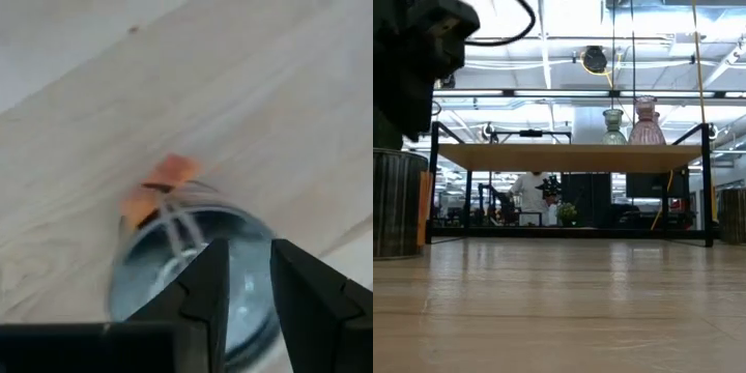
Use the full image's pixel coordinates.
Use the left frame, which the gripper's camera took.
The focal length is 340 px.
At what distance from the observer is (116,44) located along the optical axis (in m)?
0.197

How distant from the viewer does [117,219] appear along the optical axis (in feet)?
0.689

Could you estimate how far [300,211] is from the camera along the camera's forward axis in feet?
0.744

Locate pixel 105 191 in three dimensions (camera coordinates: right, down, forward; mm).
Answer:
(-48, 3, 207)

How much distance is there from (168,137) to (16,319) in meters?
0.143

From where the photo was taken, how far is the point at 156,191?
0.691 ft

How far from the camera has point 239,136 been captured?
214 mm

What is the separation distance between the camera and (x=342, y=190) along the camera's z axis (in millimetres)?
229

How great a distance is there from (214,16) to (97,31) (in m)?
0.069

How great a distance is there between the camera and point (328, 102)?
0.219m

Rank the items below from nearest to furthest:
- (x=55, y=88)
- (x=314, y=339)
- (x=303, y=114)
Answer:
(x=314, y=339), (x=55, y=88), (x=303, y=114)

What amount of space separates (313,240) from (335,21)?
148 mm

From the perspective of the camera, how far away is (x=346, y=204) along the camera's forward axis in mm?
231

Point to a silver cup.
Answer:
[147, 272]

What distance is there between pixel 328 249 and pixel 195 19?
0.178 m

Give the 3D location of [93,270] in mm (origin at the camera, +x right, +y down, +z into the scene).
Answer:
(-57, 52, 212)

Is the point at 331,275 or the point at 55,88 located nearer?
the point at 331,275

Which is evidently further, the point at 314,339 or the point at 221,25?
the point at 221,25
